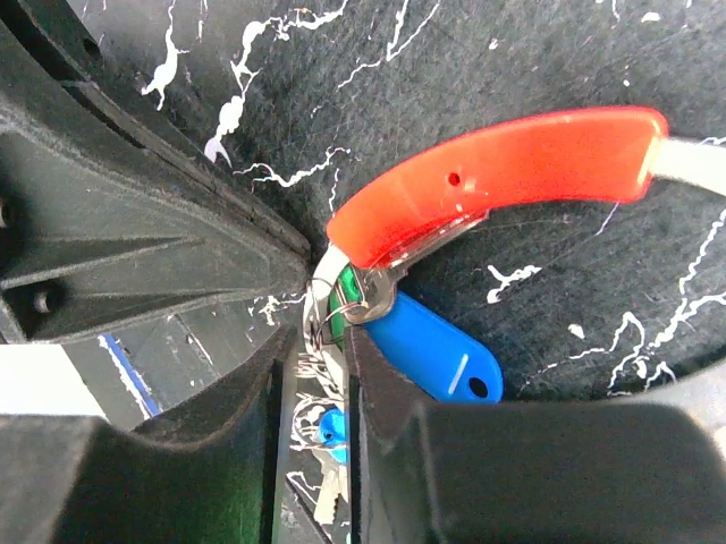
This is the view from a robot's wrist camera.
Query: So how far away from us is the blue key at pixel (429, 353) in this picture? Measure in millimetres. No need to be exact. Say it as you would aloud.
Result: one hundred thirty-two millimetres
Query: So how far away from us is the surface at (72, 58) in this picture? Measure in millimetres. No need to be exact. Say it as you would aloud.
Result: one hundred eleven millimetres
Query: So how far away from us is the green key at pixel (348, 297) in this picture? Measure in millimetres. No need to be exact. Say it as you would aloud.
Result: one hundred forty-three millimetres
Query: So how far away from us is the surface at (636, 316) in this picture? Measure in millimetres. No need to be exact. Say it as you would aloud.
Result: one hundred nine millimetres
